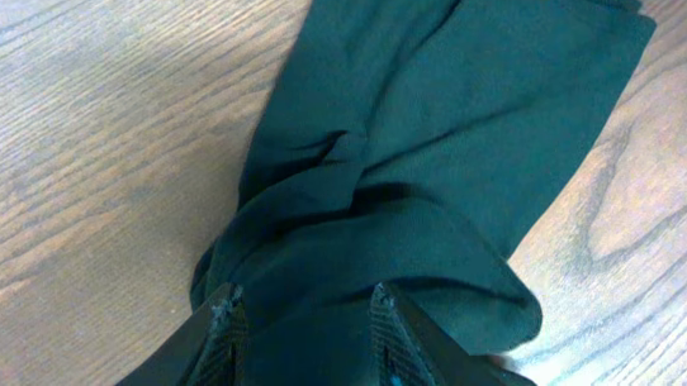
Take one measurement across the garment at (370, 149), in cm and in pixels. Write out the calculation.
Physical size ≈ 20.5 cm
Endpoints: (266, 110), (540, 214)
Size in pixels = √((540 - 266)² + (214 - 110)²) = 293 px
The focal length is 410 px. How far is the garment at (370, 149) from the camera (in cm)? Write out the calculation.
Depth = focal length × physical size / size in pixels = 410 × 20.5 / 293 = 28.7 cm
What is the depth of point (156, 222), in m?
0.297
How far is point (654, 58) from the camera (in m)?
0.304
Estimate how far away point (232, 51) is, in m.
0.337
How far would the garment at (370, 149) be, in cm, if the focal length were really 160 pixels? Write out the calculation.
Depth = focal length × physical size / size in pixels = 160 × 20.5 / 293 = 11.2 cm
